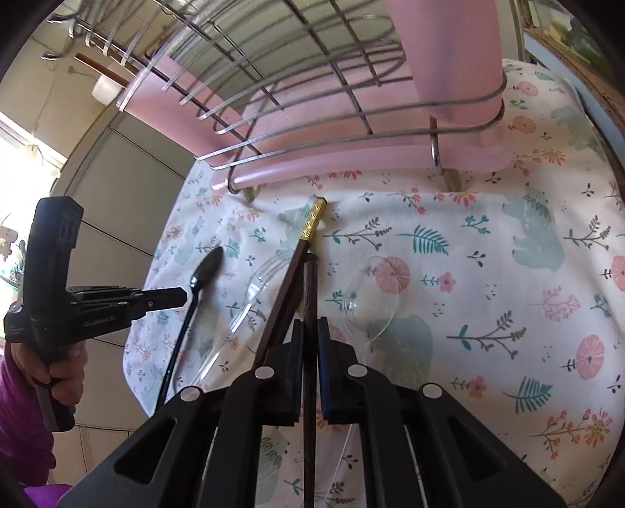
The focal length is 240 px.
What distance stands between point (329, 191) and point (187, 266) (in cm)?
17.7

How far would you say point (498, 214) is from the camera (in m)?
0.109

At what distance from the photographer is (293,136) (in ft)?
0.544

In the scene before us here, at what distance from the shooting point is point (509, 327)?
8.8cm

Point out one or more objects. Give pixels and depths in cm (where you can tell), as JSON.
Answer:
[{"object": "dark brown chopstick", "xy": [311, 285], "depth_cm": 12.3}, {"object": "tall pink utensil cup", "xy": [449, 51]}, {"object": "pink drip tray", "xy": [313, 168], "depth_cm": 16.0}, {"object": "wire dish rack", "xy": [274, 59]}]

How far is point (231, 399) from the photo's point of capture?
0.063m

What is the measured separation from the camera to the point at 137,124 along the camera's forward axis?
63.2cm

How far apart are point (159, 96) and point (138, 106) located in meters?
0.021

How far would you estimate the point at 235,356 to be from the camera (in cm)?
16.8

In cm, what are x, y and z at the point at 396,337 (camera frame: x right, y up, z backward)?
(4.5, -3.8, -11.8)

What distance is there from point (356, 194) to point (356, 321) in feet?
0.290

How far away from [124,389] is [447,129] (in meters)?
1.086

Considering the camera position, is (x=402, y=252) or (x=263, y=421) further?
(x=402, y=252)

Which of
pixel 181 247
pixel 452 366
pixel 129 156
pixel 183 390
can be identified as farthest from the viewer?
pixel 129 156

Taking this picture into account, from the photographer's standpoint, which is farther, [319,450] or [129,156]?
[129,156]

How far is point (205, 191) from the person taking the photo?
0.284 m

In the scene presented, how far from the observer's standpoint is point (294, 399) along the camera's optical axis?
6.9 centimetres

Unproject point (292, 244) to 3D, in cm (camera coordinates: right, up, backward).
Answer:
(-1.3, 1.6, -17.7)
